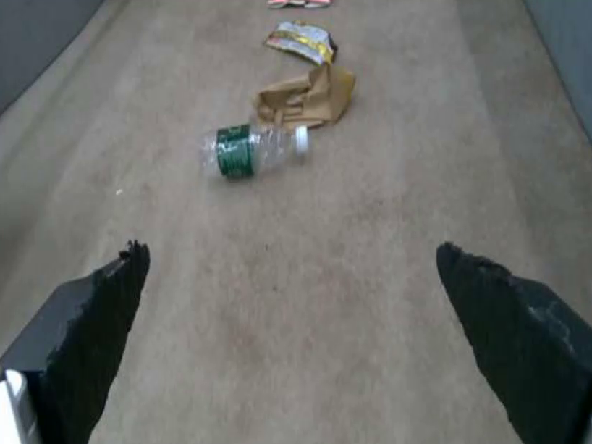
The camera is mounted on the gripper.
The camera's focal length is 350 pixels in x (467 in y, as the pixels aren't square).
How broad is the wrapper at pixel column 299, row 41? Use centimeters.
6.7 centimeters.
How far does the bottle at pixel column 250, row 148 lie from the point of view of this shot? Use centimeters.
55.1 centimeters.
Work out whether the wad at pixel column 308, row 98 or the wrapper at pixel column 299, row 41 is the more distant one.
The wrapper.
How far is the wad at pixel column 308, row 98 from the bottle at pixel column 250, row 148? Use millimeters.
135 millimeters.
